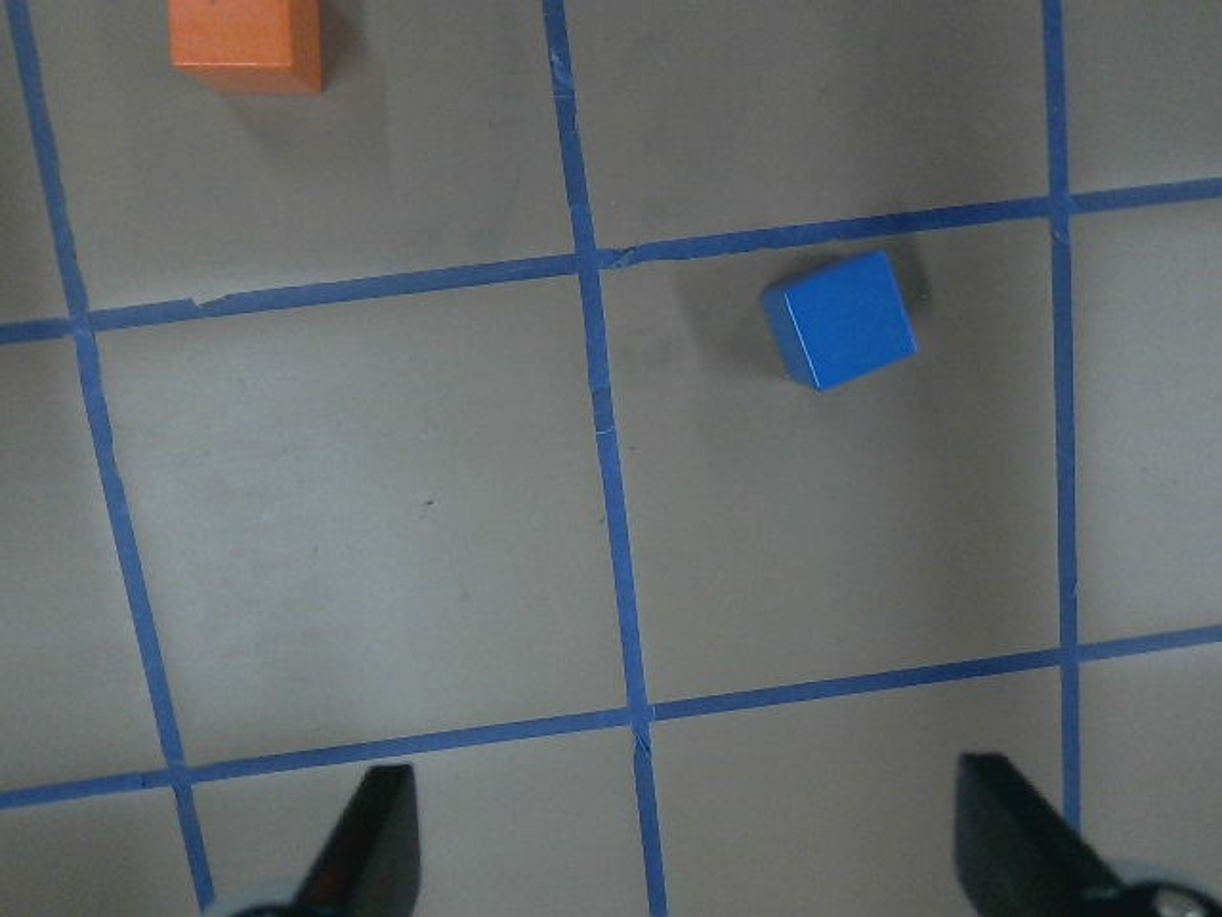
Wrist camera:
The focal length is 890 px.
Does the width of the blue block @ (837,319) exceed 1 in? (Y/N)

Y.

